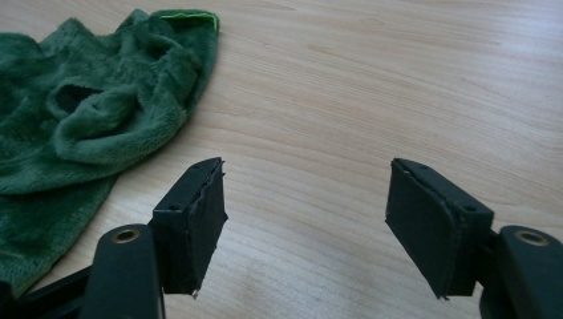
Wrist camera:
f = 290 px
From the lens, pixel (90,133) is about 150 mm away.
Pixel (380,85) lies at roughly 200 mm from the camera.
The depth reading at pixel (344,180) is 155 mm.
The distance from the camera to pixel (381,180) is 154 mm.
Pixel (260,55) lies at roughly 229 mm from the camera.
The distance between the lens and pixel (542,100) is 185 mm.
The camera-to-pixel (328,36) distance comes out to 241 mm.
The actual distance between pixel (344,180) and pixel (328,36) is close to 142 mm.
